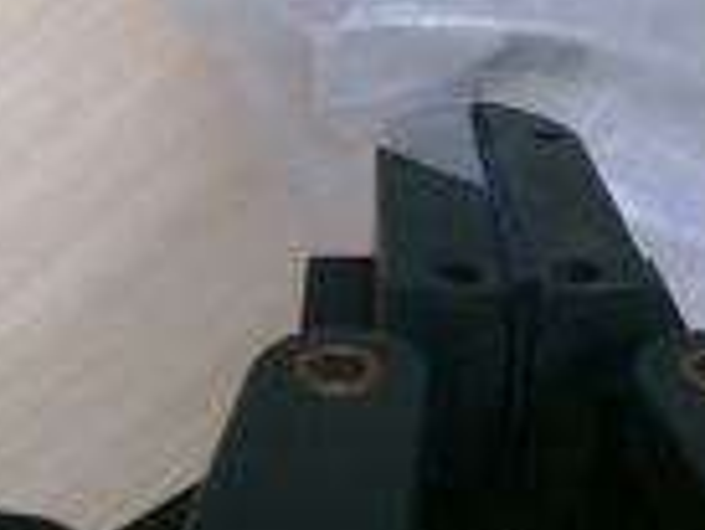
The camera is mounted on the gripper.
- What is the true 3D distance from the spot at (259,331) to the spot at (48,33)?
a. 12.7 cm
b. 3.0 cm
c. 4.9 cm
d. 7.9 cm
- c
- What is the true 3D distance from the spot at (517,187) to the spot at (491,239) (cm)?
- 0.7 cm
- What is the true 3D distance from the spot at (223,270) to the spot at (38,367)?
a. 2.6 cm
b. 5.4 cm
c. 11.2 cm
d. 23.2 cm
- a
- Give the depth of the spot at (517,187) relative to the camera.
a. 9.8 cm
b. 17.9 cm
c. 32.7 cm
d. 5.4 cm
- a
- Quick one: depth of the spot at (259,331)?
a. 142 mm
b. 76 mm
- a
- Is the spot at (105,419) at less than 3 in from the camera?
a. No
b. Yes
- a
